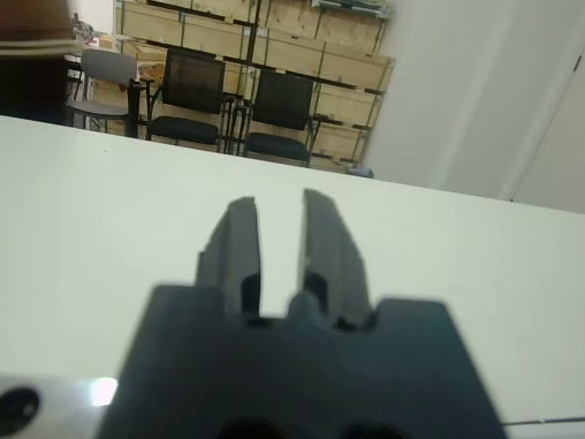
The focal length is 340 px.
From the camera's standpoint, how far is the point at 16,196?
0.331 metres

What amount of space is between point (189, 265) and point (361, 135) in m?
3.163

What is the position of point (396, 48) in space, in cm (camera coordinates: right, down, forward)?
(91.6, -150.4, 308.9)

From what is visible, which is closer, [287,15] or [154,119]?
[154,119]

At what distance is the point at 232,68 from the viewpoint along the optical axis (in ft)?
9.477

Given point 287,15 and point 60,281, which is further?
point 287,15

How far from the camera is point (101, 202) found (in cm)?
35.9

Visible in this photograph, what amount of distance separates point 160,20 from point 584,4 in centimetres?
311.4

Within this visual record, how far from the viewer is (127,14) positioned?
278.6cm

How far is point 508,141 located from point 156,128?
2628mm

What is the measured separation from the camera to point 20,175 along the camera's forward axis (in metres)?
0.374

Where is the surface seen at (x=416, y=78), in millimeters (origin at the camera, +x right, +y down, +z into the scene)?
(1062, -1209, 3014)

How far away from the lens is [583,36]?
236.9 centimetres

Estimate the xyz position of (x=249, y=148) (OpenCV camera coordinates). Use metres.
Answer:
(-0.343, -0.566, 2.697)

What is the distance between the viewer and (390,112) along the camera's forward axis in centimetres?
317.9

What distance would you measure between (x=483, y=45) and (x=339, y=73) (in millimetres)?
1103

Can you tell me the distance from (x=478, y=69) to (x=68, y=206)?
314.1 centimetres

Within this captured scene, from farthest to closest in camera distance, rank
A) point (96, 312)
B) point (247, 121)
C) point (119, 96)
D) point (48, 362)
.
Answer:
point (247, 121) > point (119, 96) > point (96, 312) > point (48, 362)

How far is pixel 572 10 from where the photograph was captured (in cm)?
237.8

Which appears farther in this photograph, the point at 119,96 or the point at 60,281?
the point at 119,96

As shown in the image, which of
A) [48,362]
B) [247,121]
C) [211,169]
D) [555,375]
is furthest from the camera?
[247,121]

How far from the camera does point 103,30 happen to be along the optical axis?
3.333m

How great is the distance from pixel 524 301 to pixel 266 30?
3.061 metres
